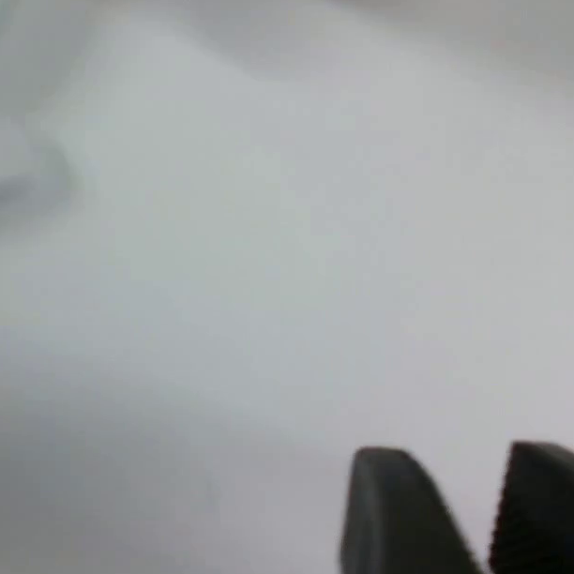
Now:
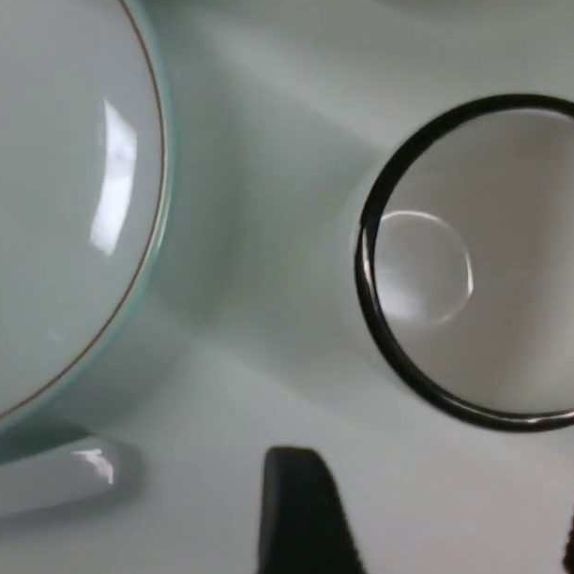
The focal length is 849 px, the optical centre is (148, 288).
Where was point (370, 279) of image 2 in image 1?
out of view
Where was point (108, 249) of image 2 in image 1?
out of view
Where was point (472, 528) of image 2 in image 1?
[426, 137]
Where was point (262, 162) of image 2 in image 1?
out of view
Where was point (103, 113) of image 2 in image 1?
out of view
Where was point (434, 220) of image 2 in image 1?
out of view
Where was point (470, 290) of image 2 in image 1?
out of view
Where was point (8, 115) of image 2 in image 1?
out of view
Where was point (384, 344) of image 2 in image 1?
out of view
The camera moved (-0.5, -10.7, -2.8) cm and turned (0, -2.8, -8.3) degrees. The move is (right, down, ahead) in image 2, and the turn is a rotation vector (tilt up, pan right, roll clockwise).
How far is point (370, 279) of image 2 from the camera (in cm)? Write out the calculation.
Same point in image 1: out of view, so can't triangulate
Estimated depth ≈ 19.4 cm
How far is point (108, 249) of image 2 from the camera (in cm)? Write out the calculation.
Same point in image 1: out of view, so can't triangulate
Estimated depth ≈ 25.6 cm
